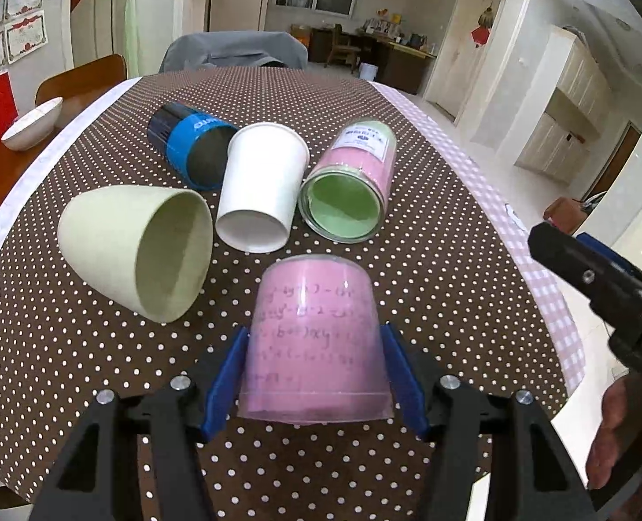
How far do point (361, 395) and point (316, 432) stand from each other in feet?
0.232

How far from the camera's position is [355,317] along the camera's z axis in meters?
0.103

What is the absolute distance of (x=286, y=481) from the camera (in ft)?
0.359

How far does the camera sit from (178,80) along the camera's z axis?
1.457ft

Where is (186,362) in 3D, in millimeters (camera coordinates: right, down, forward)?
(-80, 61, 140)

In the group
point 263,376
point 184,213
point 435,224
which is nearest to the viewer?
point 263,376

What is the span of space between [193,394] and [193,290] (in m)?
0.113

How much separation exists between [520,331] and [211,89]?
600 millimetres

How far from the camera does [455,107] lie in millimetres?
3043

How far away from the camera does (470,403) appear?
61mm

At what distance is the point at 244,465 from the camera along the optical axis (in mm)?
111

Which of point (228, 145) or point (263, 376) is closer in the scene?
point (263, 376)

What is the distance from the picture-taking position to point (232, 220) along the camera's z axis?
17.5 centimetres

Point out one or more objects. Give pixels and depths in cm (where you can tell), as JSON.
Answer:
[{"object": "pale green cup", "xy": [134, 247], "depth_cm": 10.0}, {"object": "pink-and-green glass jar", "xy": [350, 182]}, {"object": "white bowl", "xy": [33, 122]}, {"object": "dotted tablecloth", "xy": [443, 274], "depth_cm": 22.4}, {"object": "white paper cup", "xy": [263, 185], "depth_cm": 17.3}]

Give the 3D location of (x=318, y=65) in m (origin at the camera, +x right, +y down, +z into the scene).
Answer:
(-0.021, -3.030, 3.421)

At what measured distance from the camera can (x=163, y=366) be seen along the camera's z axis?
0.440 ft

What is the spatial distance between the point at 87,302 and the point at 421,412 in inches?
8.55

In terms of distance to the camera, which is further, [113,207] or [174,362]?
[174,362]
